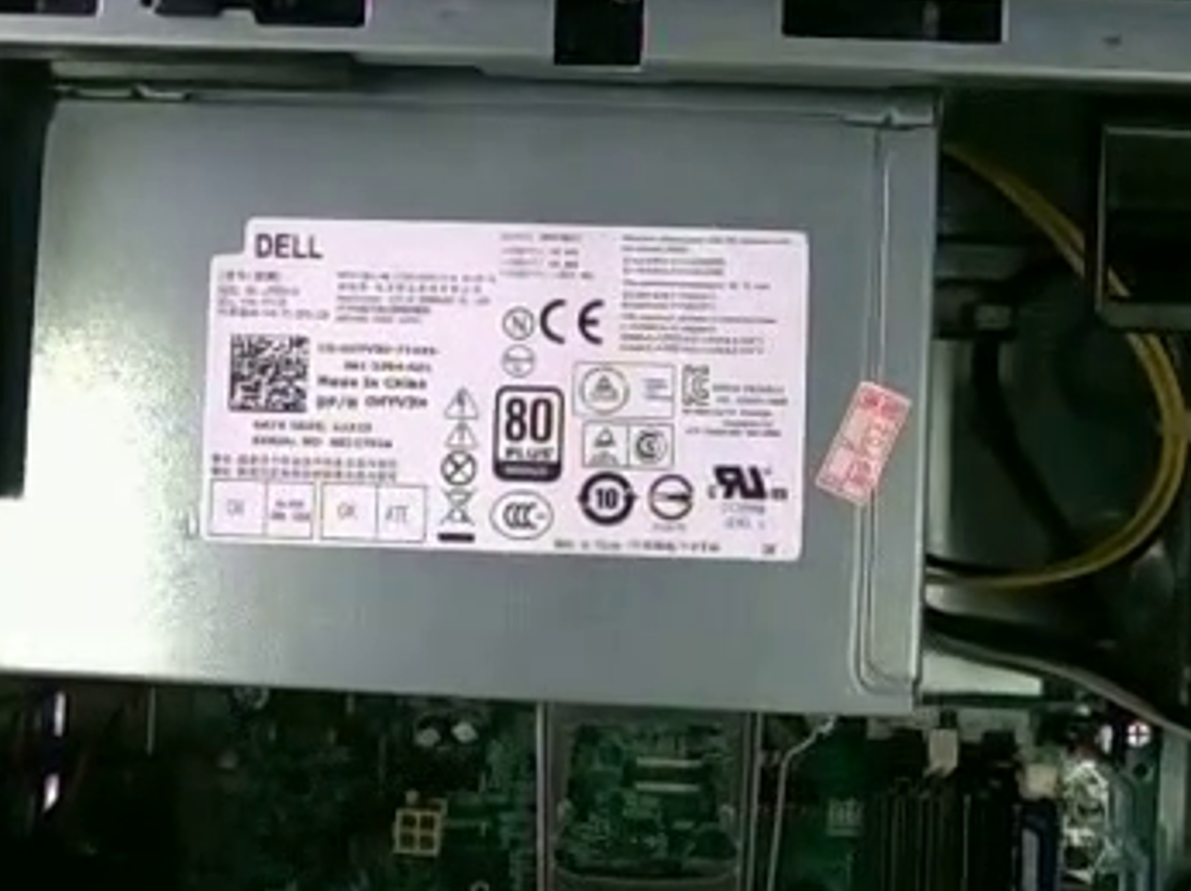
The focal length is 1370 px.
To end up at the socket at [652, 810], should the grey power supply box at [431, 249] be nudged left or right?

right

The socket at [652, 810] doesn't move, so does the grey power supply box at [431, 249] have to travel farther from the camera or closer to the camera to get to it?

farther

Answer up or down. In the frame, which way is the socket at [652, 810] from the grey power supply box at [431, 249]?

down

Does the grey power supply box at [431, 249] measure less than 10cm in width?

yes

